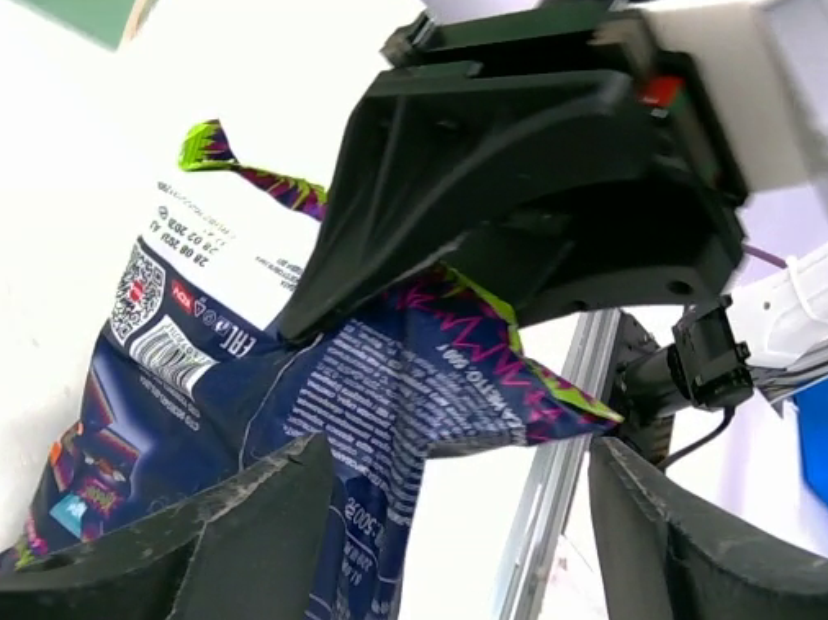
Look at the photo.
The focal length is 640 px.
Still short of the bag at [195, 388] after the jaws advance 20 mm straight ahead? (Y/N)
Y
If I wanted my jaws lined up with the bag at [195, 388], how far would I slide sideways? Use a full sentence.
Taken left-right from the claw, the bag at [195, 388] is located 82 mm to the left.
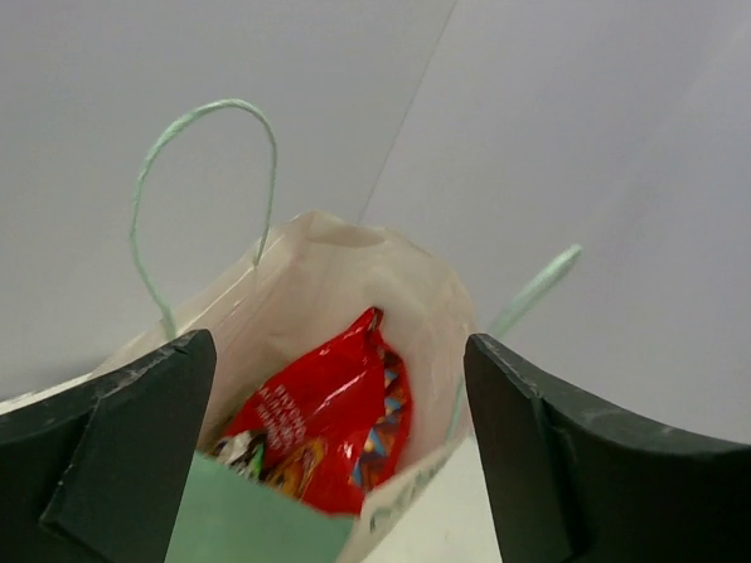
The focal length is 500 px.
Still short of the red bag at [334, 412] after the jaws advance 40 mm straight ahead? (Y/N)
Y
If I wanted my jaws lined up with the red bag at [334, 412], how far would I slide sideways? Use a full sentence.
Taken left-right from the claw, the red bag at [334, 412] is located 10 mm to the left.
